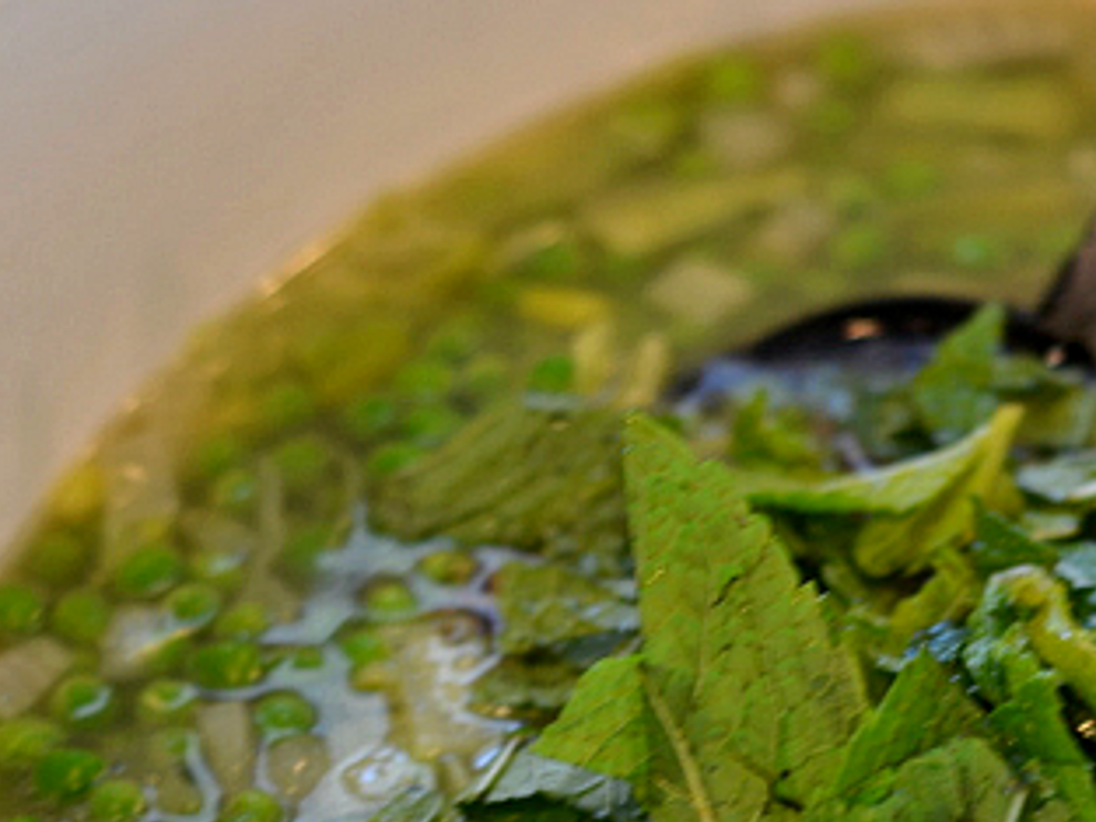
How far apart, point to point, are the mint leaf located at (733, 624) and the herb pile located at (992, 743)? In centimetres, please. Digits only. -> 3.2
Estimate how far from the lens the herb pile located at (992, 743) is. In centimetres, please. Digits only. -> 34.7
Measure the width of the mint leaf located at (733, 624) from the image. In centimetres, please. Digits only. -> 3.3
